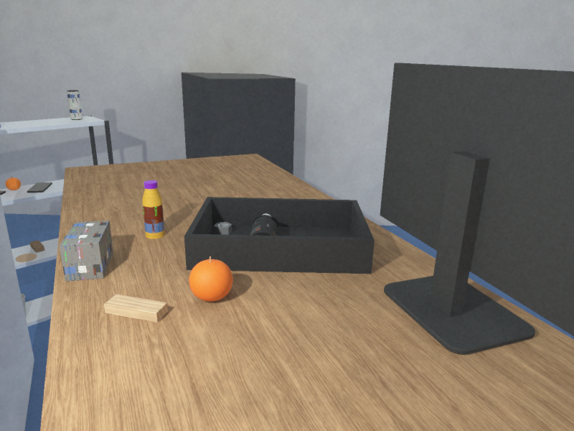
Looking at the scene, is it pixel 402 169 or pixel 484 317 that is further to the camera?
pixel 402 169

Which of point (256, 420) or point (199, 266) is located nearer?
point (256, 420)

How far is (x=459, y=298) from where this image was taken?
750 mm

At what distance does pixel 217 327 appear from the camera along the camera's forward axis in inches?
28.86

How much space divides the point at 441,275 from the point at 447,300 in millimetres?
43

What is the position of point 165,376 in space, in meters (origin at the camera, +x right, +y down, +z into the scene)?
(-0.168, 0.222, 0.621)

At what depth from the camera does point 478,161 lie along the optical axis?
66.8cm

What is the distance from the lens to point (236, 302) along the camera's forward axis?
0.810m

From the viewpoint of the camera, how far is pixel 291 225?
3.785 ft

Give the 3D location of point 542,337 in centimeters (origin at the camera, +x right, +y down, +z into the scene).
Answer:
(41.3, 19.6, 72.5)

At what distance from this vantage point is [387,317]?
0.772 metres

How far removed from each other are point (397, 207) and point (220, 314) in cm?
41.5

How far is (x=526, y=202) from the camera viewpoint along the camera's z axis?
2.035 ft

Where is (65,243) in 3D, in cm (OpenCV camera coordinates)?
(-41.8, 5.3, 84.9)

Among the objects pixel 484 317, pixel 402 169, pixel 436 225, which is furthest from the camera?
pixel 402 169

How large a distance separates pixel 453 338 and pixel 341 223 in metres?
0.496

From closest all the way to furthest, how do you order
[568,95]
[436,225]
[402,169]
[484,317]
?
[568,95] < [484,317] < [436,225] < [402,169]

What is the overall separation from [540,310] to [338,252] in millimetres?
384

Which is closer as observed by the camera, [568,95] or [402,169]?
[568,95]

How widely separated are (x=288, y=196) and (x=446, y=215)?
720 millimetres

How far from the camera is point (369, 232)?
93.6 cm

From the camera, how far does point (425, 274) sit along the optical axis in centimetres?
92.7

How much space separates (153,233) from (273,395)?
0.595 meters
